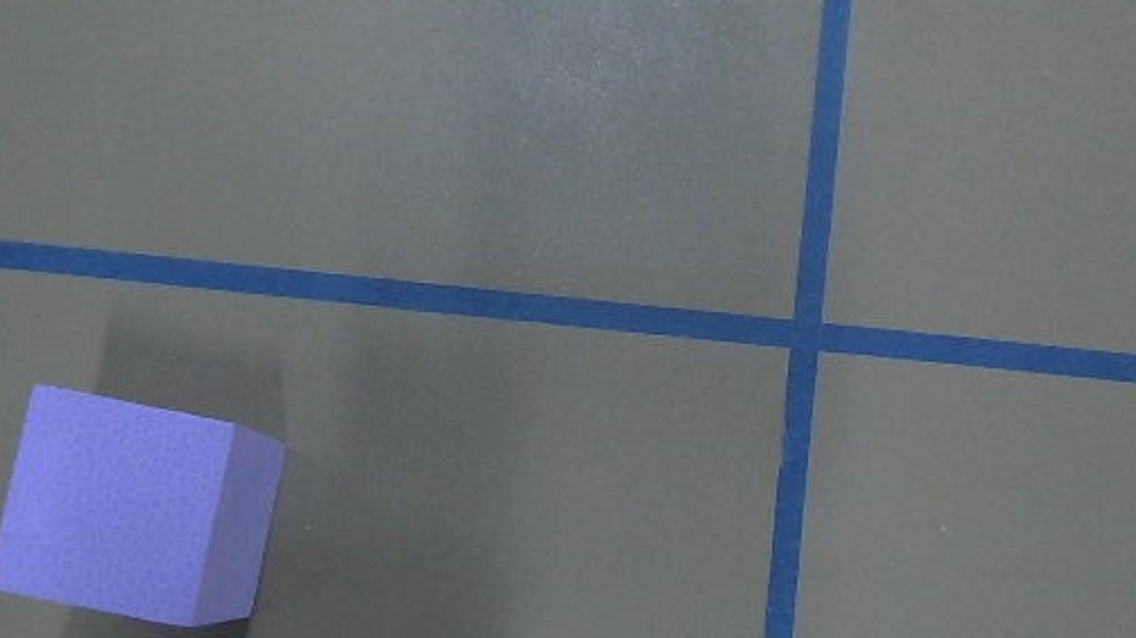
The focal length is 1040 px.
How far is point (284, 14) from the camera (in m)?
0.369
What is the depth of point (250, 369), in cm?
36.1
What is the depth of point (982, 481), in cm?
35.9
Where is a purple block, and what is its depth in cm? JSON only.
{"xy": [138, 504], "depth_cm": 29.7}
